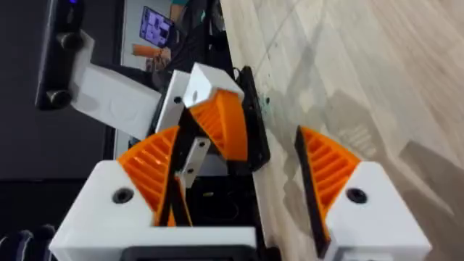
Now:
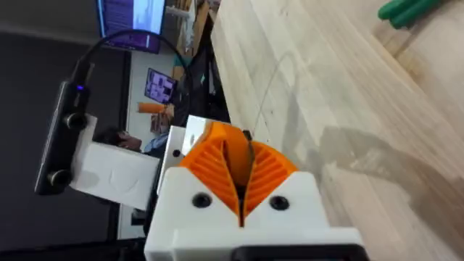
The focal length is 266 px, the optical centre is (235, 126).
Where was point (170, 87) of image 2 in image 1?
[167, 29]
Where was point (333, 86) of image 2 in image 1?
[346, 12]
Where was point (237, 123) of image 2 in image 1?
[237, 59]
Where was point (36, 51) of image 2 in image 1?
out of view
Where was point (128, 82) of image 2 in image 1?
[122, 21]
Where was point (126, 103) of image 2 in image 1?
[120, 44]
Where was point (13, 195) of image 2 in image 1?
[6, 129]
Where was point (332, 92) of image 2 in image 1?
[344, 18]
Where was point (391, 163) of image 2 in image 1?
[397, 87]
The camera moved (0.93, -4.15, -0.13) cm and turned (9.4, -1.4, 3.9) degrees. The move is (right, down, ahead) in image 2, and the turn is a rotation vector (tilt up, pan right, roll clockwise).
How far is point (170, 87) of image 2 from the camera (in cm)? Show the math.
Same point in image 1: (167, 29)
Lens distortion: small
Corrected for the turn = (167, 29) rotated by (-9.4, 1.4, -3.9) degrees = (172, 81)
Parallax in y = 81 - 87 = -6 px, too small to triangulate
Estimated depth ≈ 151.1 cm
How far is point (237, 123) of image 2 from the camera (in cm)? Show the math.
Same point in image 1: (237, 59)
Lens distortion: small
Corrected for the turn = (237, 59) rotated by (-9.4, 1.4, -3.9) degrees = (240, 104)
Parallax in y = 104 - 123 = -19 px
Pixels from centre = 104 - 126 = -22 px
Depth = (focal length * move down - pixels from centre * move ahead) / parallax = (266 * (-4.15) - (-22) * (-0.13)) / (-19) = (-1103.9 - 2.86) / (-19) = -1106.76 / (-19) = 58.3 cm
